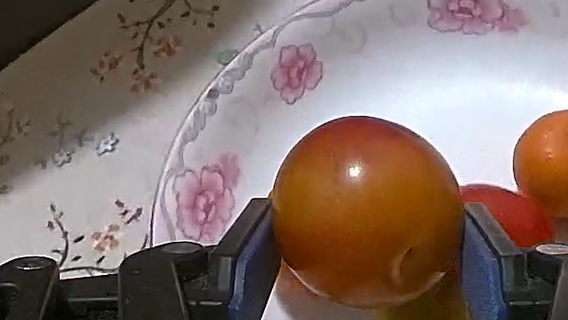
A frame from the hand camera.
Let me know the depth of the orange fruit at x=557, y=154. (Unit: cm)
The picture puts the orange fruit at x=557, y=154 at a depth of 19.0cm.
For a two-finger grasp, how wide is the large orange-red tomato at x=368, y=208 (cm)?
A gripper closing on the large orange-red tomato at x=368, y=208 needs an opening of about 3.9cm.
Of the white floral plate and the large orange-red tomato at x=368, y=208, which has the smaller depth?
Comparing the white floral plate with the large orange-red tomato at x=368, y=208, the nearer to the camera is the large orange-red tomato.
